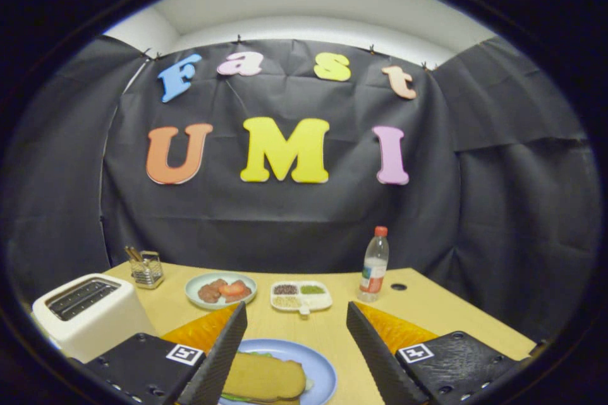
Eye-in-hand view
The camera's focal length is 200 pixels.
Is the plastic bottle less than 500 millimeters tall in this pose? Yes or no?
yes
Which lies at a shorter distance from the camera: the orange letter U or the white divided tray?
the white divided tray
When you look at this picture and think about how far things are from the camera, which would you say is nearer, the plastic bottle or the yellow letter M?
the plastic bottle
